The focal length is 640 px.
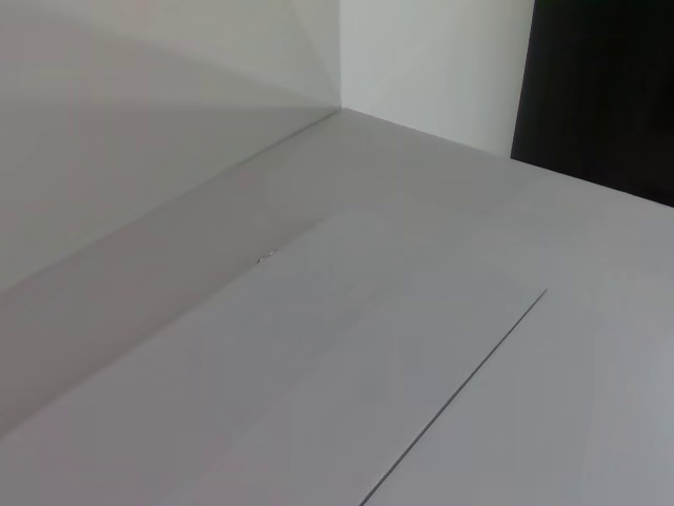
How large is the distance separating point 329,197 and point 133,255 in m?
0.363

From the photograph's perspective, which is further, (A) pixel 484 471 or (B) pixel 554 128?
(B) pixel 554 128

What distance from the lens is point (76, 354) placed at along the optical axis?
88.1 cm

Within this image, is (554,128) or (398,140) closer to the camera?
(398,140)

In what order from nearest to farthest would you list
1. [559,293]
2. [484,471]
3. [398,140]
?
[484,471] < [559,293] < [398,140]

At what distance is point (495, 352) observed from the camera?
84.9 cm

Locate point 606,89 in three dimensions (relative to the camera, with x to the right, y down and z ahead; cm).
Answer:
(87.7, -53.0, 206.0)

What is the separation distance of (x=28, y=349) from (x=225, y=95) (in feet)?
1.915

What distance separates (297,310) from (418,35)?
3.316 ft

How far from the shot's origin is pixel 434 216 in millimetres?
1123

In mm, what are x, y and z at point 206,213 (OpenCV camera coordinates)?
(-223, -77, 1160)

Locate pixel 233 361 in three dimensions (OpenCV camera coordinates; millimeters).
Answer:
(-129, 141, 857)

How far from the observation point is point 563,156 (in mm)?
2266

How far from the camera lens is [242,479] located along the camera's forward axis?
28.01 inches

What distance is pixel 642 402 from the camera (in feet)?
2.546

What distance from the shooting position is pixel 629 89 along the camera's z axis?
2016 mm

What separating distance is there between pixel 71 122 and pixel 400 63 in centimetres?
91.3

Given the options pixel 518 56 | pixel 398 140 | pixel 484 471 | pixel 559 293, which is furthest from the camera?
pixel 518 56

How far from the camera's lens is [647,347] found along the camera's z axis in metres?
0.849

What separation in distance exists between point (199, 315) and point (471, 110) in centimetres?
140.2

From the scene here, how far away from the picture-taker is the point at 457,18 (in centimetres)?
177.8

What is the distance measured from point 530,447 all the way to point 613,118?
5.431 feet

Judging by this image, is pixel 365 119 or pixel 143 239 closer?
pixel 143 239
